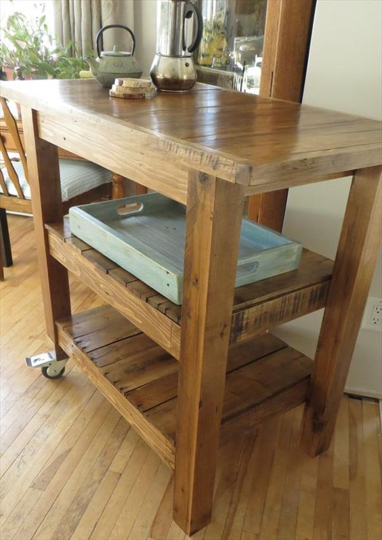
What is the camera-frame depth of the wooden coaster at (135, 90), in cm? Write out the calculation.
Edges: (111, 89), (153, 91)
Actual size parallel to the image plane ≈ 10.2 cm
Size in pixels = sqrt((153 - 111)^2 + (91 - 89)^2) = 42 px
Focal length ≈ 490 px
Depth = focal length * actual size / size in pixels = 490 * 10.2 / 42 = 119.0 cm
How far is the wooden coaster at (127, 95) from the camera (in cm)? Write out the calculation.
Edges: (109, 93), (144, 97)
Actual size parallel to the image plane ≈ 8.7 cm
Size in pixels = sqrt((144 - 109)^2 + (97 - 93)^2) = 35 px
Depth = focal length * actual size / size in pixels = 490 * 8.7 / 35 = 121.8 cm
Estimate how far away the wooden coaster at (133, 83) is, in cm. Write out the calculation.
Edges: (114, 82), (152, 82)
Actual size parallel to the image plane ≈ 9.2 cm
Size in pixels = 152 - 114 = 38 px
Depth = focal length * actual size / size in pixels = 490 * 9.2 / 38 = 118.6 cm
